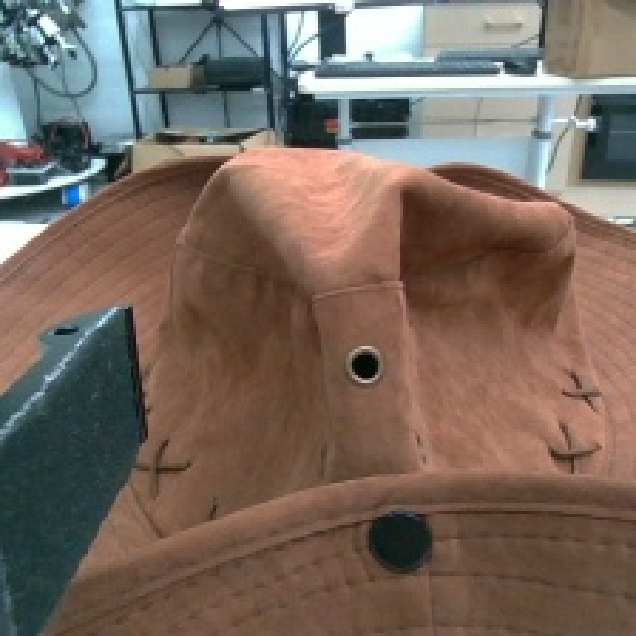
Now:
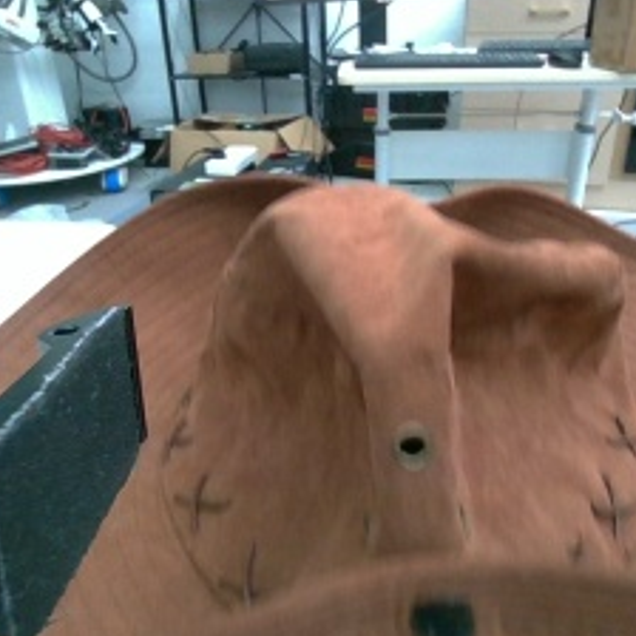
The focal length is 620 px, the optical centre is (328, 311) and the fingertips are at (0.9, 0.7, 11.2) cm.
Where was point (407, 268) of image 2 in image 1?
[358, 205]
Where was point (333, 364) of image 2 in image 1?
[290, 314]
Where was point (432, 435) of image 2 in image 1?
[385, 356]
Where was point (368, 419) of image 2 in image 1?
[321, 346]
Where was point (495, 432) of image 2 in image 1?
[452, 376]
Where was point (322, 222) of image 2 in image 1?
[275, 171]
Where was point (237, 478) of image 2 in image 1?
[196, 439]
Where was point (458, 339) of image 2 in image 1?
[411, 276]
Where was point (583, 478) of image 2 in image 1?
[540, 424]
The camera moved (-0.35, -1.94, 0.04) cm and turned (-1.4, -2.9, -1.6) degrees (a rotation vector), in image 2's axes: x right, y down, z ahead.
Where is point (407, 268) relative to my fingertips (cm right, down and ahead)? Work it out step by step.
Same point in image 1: (358, 205)
Lens distortion: small
With the camera's turn undone = (358, 205) rotated by (1.4, 2.9, 1.6) degrees = (393, 190)
Shift in y = 190 - 268 = -78 px
Pixels from centre = 190 - 311 = -121 px
Depth = (focal length * move down - pixels from centre * move ahead) / shift = (620 * (-1.94) - (-121) * 0.04) / (-78) = (-1202.8 - (-4.84)) / (-78) = -1197.96 / (-78) = 15.4 cm
Right of the camera = (x - centre x) * depth / focal length = (407 - 328) * 15.4 / 620 = 2.0 cm
Down from the camera = (y - centre y) * depth / focal length = (268 - 311) * 15.4 / 620 = -1.1 cm
Offset = (right, down, depth) - fingertips = (2.0, -1.1, 15.4) - (0.9, 0.7, 11.2) = (1.1, -1.8, 4.2) cm
Would closing now pinch that exact spot? no
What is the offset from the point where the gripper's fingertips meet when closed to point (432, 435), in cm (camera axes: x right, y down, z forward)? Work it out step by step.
Same point in image 1: (385, 356)
Lens distortion: small
With the camera's turn undone = (385, 356) rotated by (1.4, 2.9, 1.6) degrees = (416, 343)
Shift in y = 343 - 435 = -92 px
Pixels from centre = 343 - 311 = 32 px
Depth = (focal length * move down - pixels from centre * move ahead) / shift = (620 * (-1.94) - 32 * 0.04) / (-92) = (-1202.8 - 1.28) / (-92) = -1204.08 / (-92) = 13.1 cm
Right of the camera = (x - centre x) * depth / focal length = (432 - 328) * 13.1 / 620 = 2.2 cm
Down from the camera = (y - centre y) * depth / focal length = (435 - 311) * 13.1 / 620 = 2.6 cm
Offset = (right, down, depth) - fingertips = (2.2, 2.6, 13.1) - (0.9, 0.7, 11.2) = (1.3, 1.9, 1.9) cm
Would closing now pinch that exact spot? no
